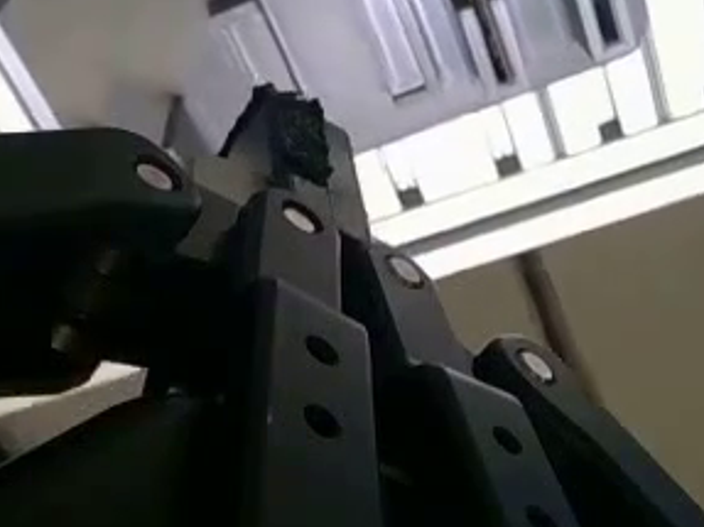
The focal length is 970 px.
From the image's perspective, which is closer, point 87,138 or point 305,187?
point 87,138

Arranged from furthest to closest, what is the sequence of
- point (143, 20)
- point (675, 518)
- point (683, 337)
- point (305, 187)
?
point (683, 337) > point (143, 20) > point (305, 187) > point (675, 518)

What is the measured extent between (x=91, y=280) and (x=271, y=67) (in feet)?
0.78

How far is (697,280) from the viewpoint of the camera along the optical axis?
132.5 cm

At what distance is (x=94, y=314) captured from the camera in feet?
0.34

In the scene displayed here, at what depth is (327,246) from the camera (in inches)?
4.53

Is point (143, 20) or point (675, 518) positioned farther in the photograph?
point (143, 20)

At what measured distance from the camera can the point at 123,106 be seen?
344 mm

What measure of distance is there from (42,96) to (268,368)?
285 millimetres

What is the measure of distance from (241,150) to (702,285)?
4.190ft

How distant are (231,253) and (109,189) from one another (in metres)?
0.02

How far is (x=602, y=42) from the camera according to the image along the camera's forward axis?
1.040ft

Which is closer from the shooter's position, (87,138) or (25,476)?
(25,476)

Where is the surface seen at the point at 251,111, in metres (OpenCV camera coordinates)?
(-0.017, -0.025, 0.157)

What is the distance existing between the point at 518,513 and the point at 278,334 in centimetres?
2.5

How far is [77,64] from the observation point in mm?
333

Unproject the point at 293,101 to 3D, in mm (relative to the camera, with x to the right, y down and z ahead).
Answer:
(-10, -27, 157)

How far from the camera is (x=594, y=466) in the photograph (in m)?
0.11

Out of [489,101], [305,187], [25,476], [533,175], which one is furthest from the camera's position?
[533,175]

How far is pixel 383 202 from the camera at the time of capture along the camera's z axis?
383 mm

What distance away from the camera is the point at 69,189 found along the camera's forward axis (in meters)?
0.10

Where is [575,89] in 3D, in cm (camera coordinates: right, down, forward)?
(8.1, -6.4, 35.9)

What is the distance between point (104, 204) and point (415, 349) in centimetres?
3.7
